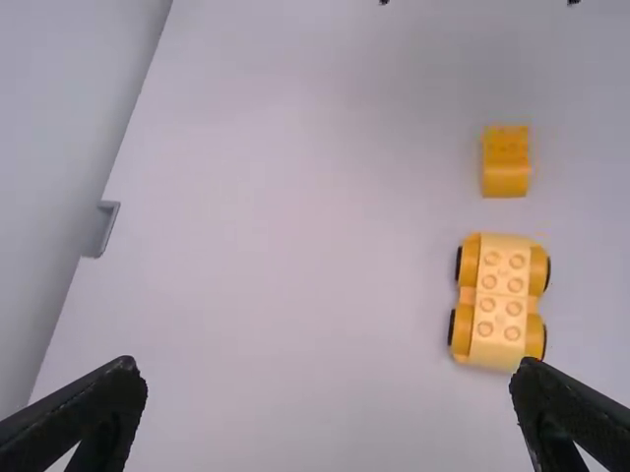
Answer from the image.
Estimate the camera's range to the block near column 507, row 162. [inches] approx. 11.5 in
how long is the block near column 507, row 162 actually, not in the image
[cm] approx. 5.7 cm
